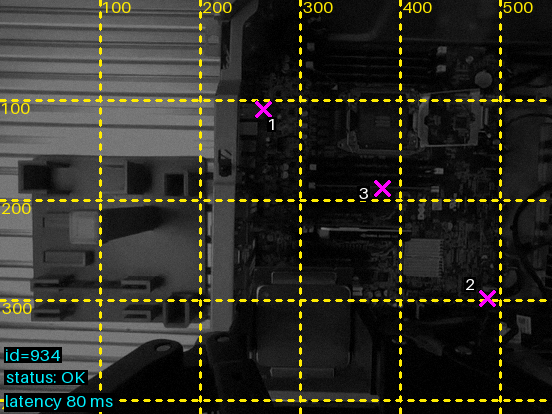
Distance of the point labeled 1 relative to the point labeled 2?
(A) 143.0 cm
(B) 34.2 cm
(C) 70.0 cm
(B) 34.2 cm
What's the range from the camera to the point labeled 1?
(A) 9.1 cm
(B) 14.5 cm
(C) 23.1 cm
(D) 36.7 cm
(D) 36.7 cm
